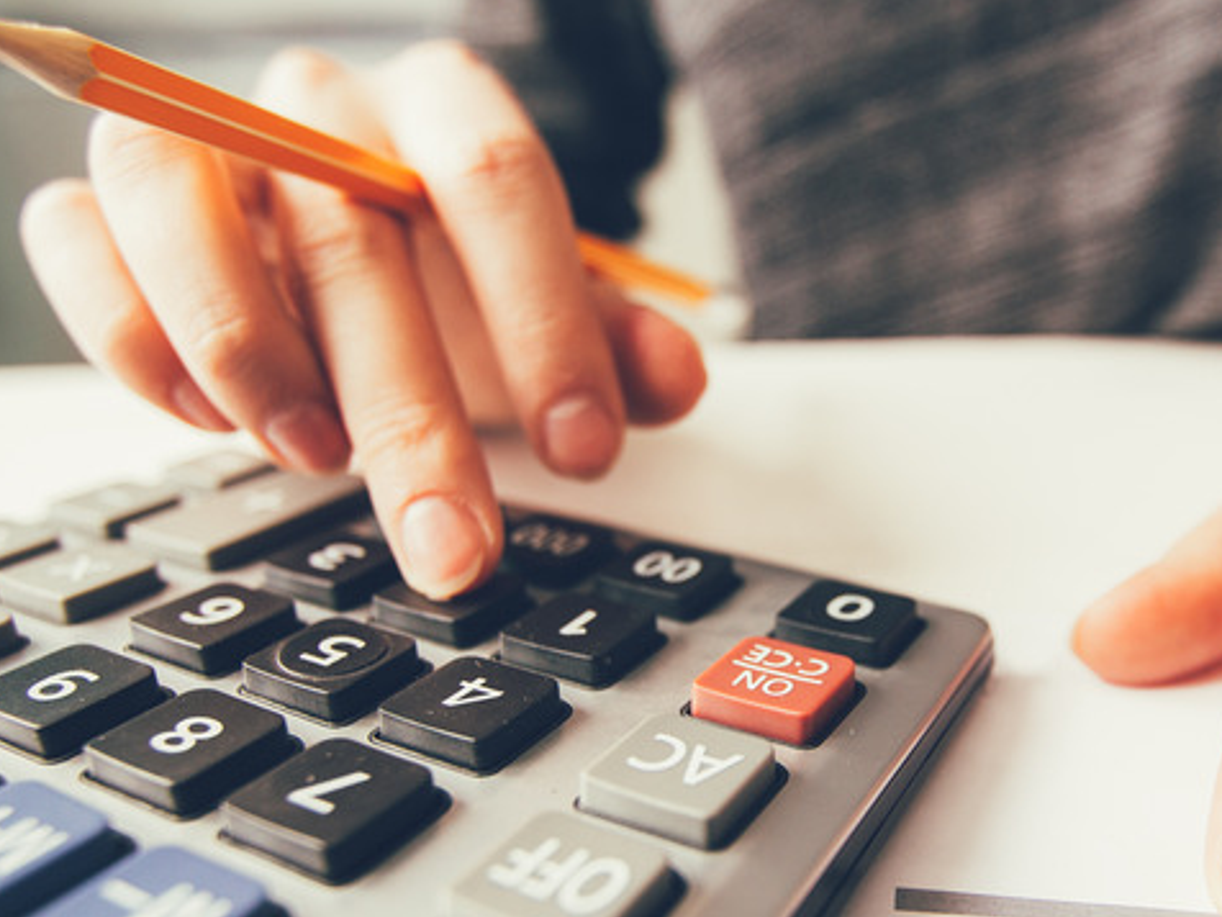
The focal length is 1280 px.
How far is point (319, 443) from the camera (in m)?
0.149
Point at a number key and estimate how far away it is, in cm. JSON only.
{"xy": [335, 810], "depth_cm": 9.5}
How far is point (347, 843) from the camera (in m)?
0.092
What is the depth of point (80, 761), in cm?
10.5
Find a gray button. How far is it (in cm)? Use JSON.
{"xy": [247, 520], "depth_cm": 14.6}
